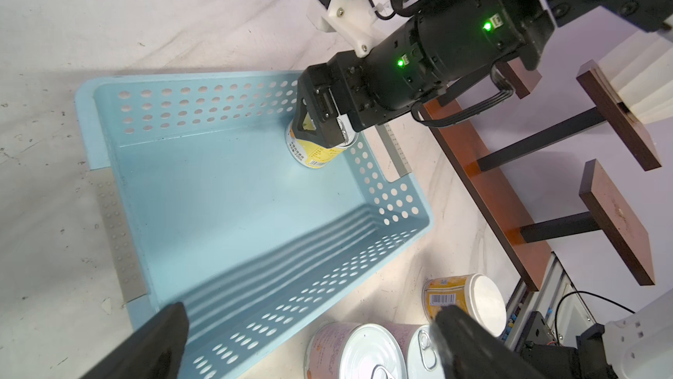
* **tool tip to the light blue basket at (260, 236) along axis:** 0.16 m
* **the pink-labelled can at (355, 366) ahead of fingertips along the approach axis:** 0.07 m
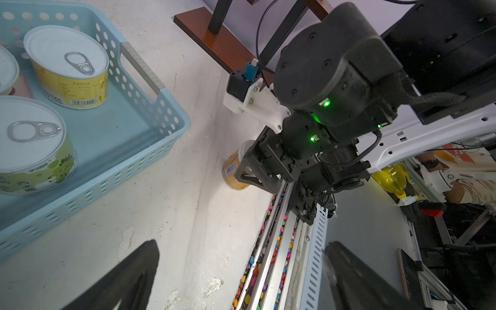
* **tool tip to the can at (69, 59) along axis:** 0.18 m
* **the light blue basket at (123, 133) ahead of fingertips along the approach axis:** 0.19 m
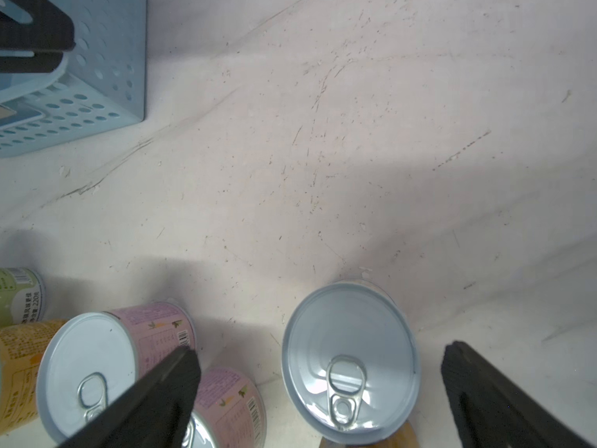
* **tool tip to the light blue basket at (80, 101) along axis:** 0.19 m
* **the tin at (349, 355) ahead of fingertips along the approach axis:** 0.03 m
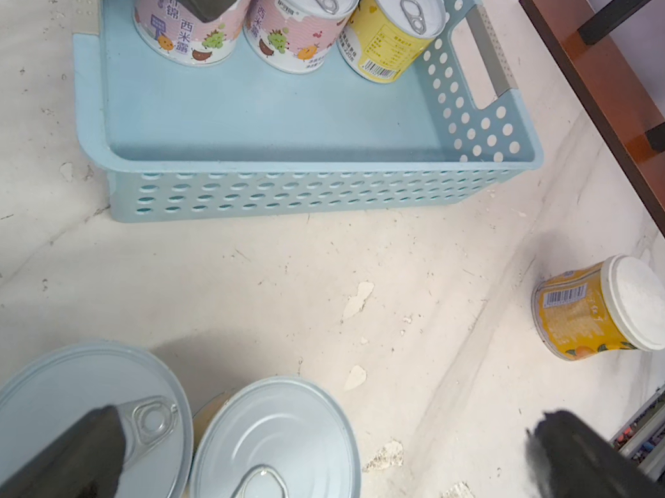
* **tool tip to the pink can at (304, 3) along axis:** 0.26 m
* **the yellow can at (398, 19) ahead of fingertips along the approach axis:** 0.30 m
